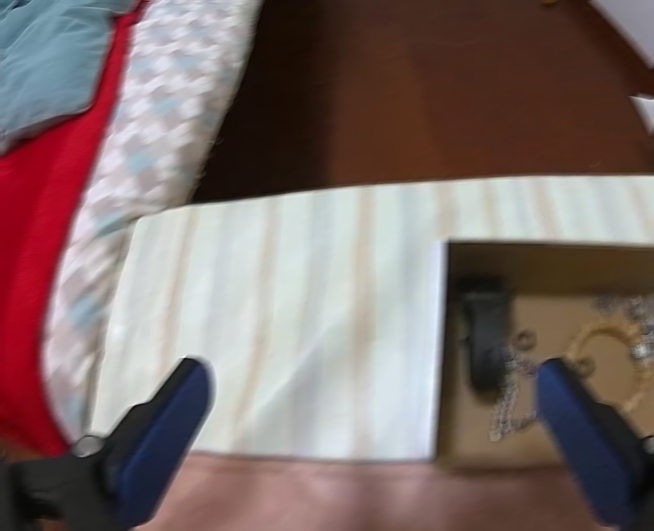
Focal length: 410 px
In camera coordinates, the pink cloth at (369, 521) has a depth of 216 millimeters.
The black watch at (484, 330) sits 207 millimeters from the camera.
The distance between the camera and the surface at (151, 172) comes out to 397 millimeters.
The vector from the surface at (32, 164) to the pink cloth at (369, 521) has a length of 507 millimeters.
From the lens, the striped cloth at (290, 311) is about 293 millimeters away.
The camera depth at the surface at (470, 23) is 1129 millimeters.
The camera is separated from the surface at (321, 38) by 1224 millimeters.
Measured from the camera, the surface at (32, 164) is 388 millimeters away.
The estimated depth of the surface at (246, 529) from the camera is 225 millimeters.
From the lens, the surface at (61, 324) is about 295 millimeters away.
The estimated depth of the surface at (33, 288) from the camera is 295 millimeters.
